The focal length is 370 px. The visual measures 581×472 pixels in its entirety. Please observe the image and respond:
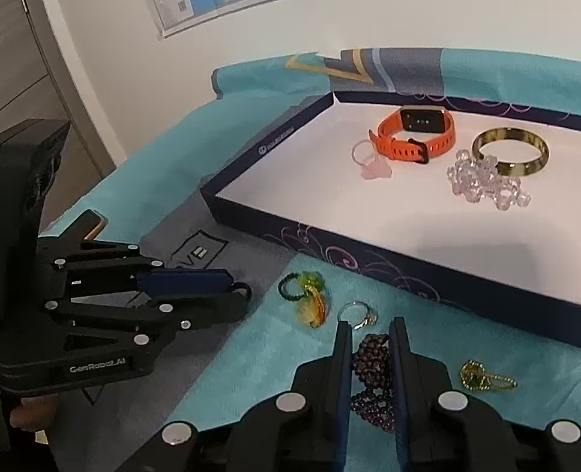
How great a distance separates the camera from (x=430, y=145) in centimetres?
26.1

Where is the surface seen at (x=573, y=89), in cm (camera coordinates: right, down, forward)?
(26.9, -15.1, 26.2)

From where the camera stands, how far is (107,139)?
1.35 m

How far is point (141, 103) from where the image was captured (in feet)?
3.29

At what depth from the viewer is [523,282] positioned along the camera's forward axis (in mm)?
166

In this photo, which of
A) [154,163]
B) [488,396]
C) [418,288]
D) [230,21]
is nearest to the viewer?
[488,396]

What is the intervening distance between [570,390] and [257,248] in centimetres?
21.6

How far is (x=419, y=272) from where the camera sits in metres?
0.17

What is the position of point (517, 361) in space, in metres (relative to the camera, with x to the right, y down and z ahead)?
(0.102, 0.059, 0.138)

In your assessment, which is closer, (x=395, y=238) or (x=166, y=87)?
(x=395, y=238)

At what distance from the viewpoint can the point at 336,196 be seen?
0.28 metres

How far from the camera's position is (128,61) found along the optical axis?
0.90 m

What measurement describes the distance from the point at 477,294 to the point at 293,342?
0.10 meters

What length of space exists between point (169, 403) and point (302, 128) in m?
0.27

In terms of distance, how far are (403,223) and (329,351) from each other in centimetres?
9.9

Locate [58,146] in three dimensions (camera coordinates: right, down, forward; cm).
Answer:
(-12.7, -4.7, 16.5)

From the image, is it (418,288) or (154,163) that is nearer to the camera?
(418,288)

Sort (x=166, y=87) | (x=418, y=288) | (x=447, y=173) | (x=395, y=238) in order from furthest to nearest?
(x=166, y=87), (x=447, y=173), (x=395, y=238), (x=418, y=288)

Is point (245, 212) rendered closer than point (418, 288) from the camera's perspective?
No

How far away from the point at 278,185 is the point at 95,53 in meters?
1.14

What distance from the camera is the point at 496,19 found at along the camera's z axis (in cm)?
29.3

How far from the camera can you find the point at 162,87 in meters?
0.86

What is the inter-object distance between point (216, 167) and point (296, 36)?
25.3 cm
